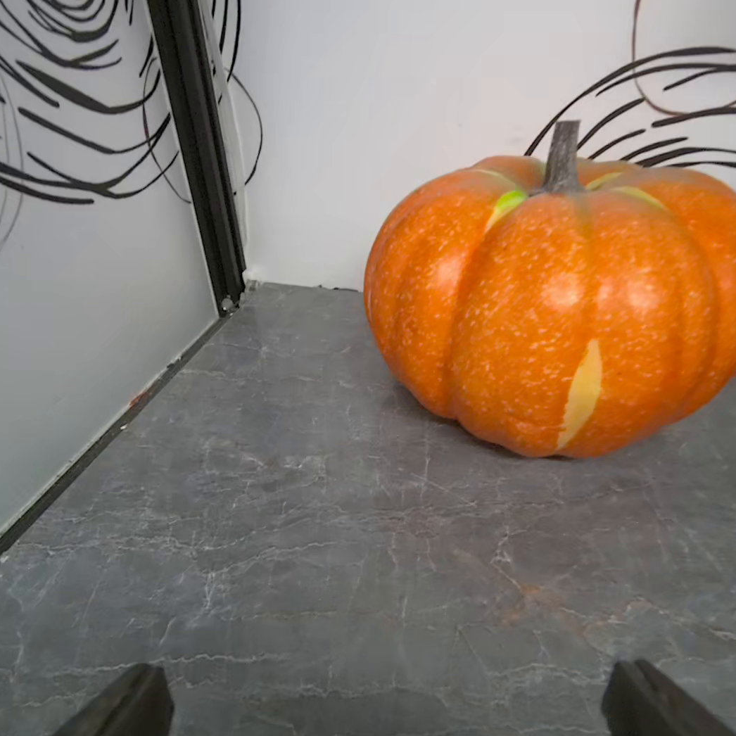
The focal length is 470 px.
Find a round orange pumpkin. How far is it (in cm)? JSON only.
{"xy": [571, 290], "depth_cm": 20.3}
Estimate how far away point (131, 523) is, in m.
0.254
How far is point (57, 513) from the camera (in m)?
0.258
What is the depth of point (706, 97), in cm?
37.3
